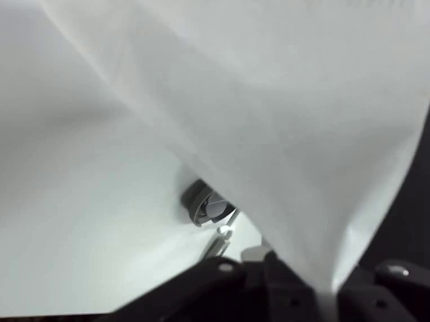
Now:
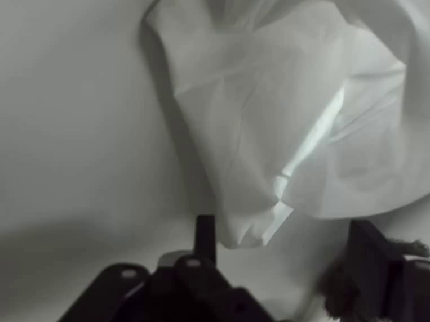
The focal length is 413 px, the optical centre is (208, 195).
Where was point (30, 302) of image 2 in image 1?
[60, 137]
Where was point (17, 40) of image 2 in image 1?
out of view
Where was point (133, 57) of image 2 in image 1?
out of view
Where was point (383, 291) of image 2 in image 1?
on the gripper
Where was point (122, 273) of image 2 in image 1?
on the gripper
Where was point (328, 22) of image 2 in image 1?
out of view
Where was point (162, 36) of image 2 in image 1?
out of view
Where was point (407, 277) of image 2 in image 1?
on the gripper
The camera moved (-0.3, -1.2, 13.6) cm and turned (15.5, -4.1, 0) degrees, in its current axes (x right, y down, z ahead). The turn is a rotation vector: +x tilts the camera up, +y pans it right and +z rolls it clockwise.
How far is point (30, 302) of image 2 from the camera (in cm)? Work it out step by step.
Match in image 1: (60, 137)
Lens distortion: small
Without the rotation = (60, 137) rotated by (-15.5, 4.1, 0) degrees = (93, 250)
Parallax in x = 93 - 30 = 63 px
Pixels from centre = 93 - 208 = -115 px
Depth = (focal length * move right - pixels from centre * move ahead) / parallax = (413 * (-0.3) - (-115) * 13.6) / 63 = (-123.9 - (-1564)) / 63 = 1440.1 / 63 = 22.9 cm
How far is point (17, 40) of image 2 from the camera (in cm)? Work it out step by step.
Match in image 1: out of view, so can't triangulate
Depth: about 16.1 cm
